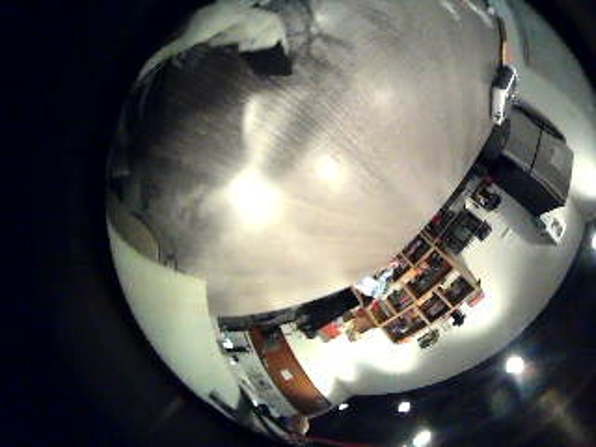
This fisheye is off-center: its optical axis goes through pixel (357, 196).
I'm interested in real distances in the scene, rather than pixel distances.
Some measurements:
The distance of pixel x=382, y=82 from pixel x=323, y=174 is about 8.6 cm.
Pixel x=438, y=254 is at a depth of 160.9 cm.
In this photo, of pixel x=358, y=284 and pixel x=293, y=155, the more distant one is pixel x=358, y=284.
